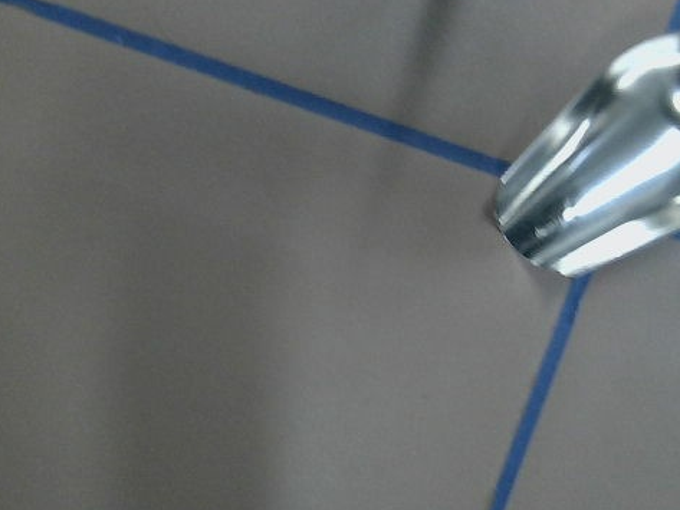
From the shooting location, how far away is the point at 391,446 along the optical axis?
381 millimetres

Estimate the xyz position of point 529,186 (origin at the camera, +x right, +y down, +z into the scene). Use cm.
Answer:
(10.3, -3.8, 35.6)

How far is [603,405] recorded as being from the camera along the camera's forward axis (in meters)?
0.380

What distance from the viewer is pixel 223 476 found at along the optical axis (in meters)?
0.382

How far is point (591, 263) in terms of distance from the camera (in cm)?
35.3

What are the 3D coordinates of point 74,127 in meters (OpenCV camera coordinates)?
(-0.144, -0.069, 0.372)

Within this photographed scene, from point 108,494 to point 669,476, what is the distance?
1.072 ft

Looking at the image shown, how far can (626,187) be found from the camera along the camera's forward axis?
13.73 inches

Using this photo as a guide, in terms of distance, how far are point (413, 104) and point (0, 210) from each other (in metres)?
0.233

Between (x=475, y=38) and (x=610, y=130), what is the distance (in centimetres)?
9.0

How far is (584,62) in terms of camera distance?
36.9cm

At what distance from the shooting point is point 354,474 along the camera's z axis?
0.382 meters

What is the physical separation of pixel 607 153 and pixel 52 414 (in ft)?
1.105

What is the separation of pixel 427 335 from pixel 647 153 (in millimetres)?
155

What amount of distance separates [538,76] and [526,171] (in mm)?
58

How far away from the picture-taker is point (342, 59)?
1.213 feet

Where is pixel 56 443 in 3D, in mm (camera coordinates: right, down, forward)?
(-158, 106, 380)

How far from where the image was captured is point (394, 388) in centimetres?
37.9
